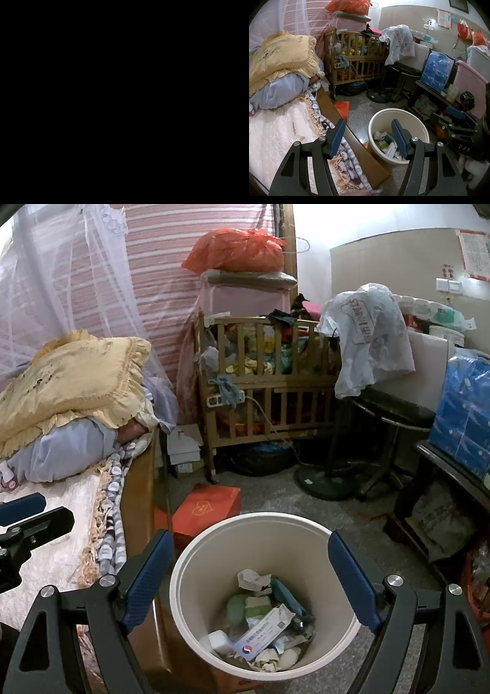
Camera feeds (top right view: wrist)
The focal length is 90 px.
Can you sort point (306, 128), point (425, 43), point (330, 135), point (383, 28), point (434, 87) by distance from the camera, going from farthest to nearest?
point (383, 28) > point (425, 43) > point (434, 87) > point (306, 128) > point (330, 135)

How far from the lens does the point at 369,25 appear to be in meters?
1.463

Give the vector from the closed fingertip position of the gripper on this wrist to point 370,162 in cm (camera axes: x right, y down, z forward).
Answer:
(0.6, 14.6, 8.6)

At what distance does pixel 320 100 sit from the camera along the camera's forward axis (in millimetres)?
409

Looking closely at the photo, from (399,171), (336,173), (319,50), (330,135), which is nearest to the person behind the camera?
(330,135)

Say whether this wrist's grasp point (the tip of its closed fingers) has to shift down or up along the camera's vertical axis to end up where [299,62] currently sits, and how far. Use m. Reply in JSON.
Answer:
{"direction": "up", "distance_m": 0.209}

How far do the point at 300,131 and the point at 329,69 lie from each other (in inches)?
38.40

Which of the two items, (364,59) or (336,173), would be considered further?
(364,59)

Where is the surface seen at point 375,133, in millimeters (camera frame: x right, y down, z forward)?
(39, 177, 458)

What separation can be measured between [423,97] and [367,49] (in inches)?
34.08

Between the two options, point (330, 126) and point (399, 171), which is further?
point (399, 171)

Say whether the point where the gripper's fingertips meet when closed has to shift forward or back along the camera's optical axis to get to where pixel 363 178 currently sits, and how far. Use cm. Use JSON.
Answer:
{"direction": "forward", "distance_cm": 3.7}

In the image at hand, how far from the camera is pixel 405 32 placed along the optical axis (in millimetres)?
744

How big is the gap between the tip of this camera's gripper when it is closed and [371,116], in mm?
889

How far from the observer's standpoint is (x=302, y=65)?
1.141 ft

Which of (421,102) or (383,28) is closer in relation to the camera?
(421,102)

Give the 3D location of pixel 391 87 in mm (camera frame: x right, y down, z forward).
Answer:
(383, -190, 1480)

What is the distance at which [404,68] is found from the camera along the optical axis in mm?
1001

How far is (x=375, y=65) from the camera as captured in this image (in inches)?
48.77

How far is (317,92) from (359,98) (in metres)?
0.790

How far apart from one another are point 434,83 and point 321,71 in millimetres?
967

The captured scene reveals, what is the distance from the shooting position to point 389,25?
142.0cm

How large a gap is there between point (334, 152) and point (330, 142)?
0.033 feet

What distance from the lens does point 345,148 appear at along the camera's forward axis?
234mm

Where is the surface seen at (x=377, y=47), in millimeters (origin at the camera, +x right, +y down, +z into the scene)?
(126, -680, 1090)

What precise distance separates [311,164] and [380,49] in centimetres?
131.1

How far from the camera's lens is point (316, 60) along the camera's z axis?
0.452 metres
